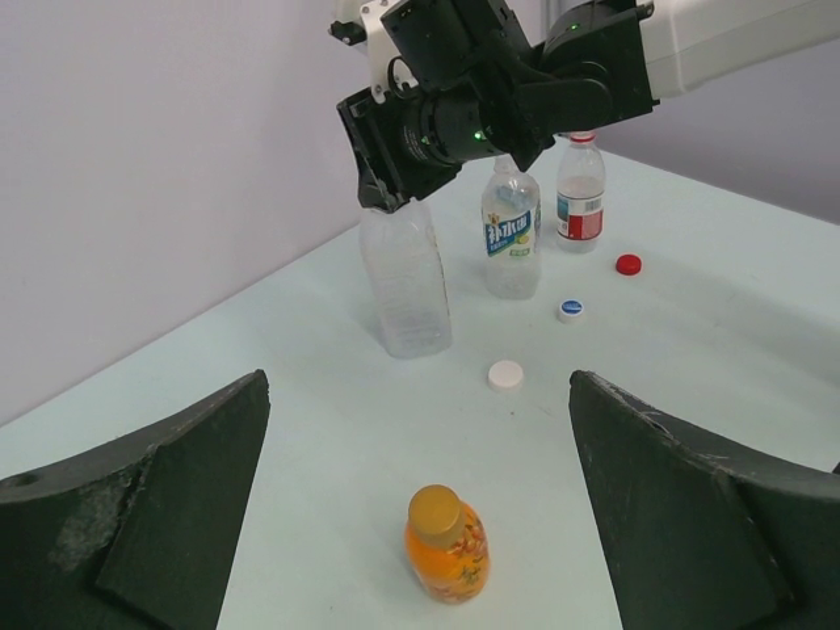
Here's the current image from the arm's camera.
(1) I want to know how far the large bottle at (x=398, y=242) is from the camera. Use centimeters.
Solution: approximately 52.4 cm
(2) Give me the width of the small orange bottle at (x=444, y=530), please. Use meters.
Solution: approximately 0.062 m
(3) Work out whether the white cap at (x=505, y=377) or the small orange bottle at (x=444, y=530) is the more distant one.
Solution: the white cap
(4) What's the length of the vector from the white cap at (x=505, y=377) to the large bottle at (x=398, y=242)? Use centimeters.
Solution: approximately 19.9 cm
